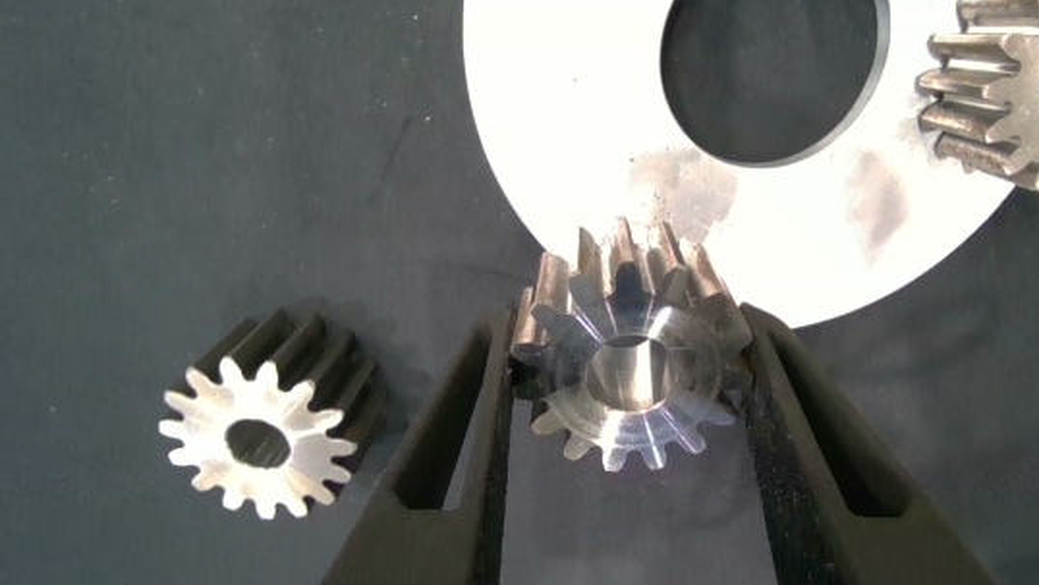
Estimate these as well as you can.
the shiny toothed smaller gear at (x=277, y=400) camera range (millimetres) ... 153
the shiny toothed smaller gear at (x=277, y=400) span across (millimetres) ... 54
